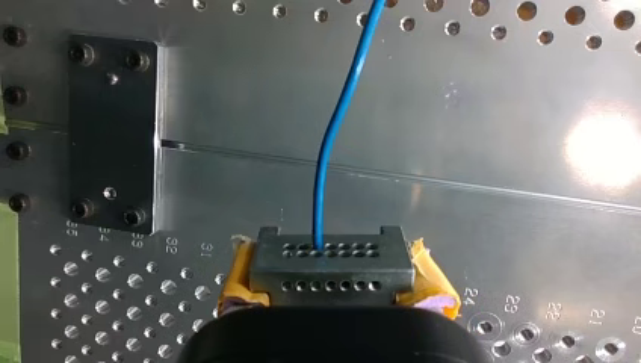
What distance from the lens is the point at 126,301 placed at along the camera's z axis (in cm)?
26.2

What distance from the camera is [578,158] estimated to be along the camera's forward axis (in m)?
0.208

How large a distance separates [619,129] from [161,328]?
10.04 inches

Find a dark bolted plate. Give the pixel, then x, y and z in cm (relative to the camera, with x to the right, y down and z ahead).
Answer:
(114, 132), at (-10.8, -3.2, 23.7)

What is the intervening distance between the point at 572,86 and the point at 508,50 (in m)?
0.032

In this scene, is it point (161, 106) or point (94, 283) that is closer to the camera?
point (161, 106)

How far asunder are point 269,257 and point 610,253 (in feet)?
0.579

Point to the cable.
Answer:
[328, 144]

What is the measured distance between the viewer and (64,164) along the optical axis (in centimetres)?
25.0

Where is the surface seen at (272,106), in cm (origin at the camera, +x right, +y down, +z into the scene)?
(-2.5, -4.3, 22.6)

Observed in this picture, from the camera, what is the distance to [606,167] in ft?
0.678

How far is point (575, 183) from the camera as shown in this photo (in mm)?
210

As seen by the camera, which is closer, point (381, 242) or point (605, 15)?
point (381, 242)

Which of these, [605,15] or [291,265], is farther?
[605,15]

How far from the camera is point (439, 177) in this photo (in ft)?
0.721

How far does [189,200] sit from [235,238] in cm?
3.1

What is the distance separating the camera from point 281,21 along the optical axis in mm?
216

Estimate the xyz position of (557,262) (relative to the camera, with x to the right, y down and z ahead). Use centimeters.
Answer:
(11.2, 3.3, 21.9)

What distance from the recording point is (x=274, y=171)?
23.2 centimetres
